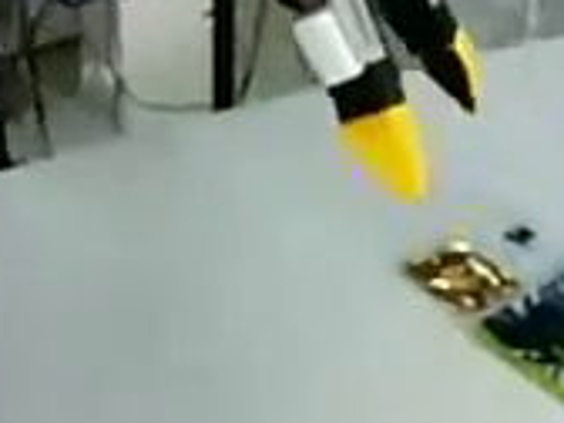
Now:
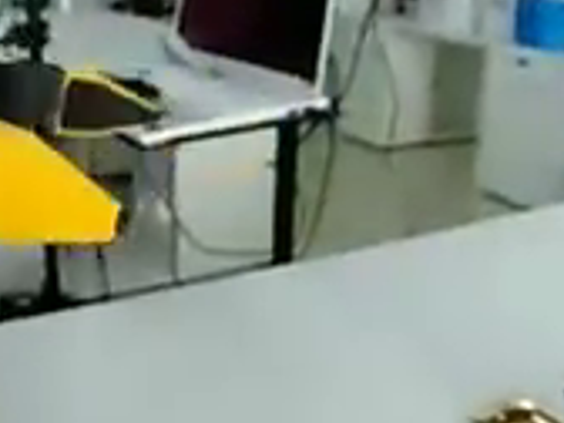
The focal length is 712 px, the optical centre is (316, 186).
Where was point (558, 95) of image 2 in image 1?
out of view
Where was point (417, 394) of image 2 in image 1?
[353, 240]
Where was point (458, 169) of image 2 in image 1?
hidden
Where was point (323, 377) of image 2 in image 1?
[255, 223]
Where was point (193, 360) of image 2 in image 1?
[123, 212]
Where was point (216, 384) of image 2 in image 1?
[146, 234]
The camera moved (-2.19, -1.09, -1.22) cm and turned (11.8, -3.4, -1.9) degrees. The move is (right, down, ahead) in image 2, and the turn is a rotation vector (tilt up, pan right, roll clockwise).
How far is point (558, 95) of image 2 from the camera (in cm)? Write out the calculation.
In image 1: out of view, so can't triangulate
Depth ≈ 280.6 cm
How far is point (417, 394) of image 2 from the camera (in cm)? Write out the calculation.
In image 1: (353, 240)
Lens distortion: too large to triangulate
Depth ≈ 49.9 cm
